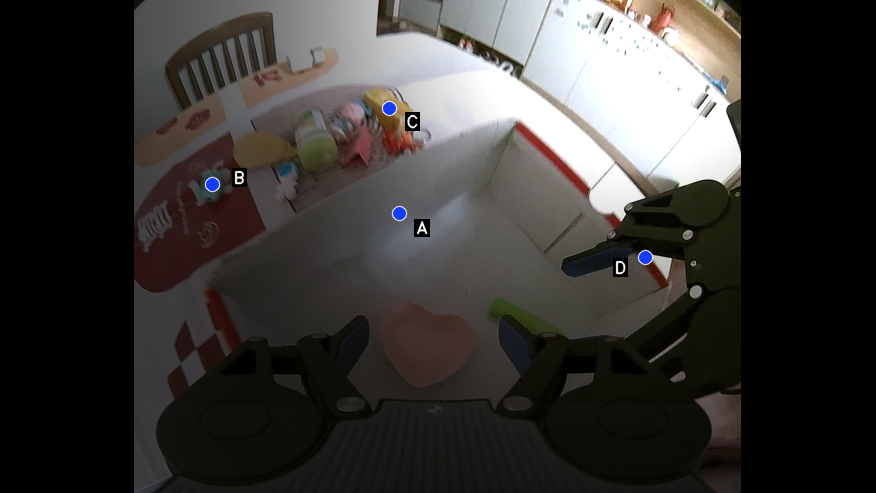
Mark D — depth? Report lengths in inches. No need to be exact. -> ~8 in
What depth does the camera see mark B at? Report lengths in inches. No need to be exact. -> ~10 in
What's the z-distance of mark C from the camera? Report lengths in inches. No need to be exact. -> ~13 in
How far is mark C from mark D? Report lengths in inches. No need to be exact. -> ~13 in
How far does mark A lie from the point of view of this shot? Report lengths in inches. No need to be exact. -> ~9 in
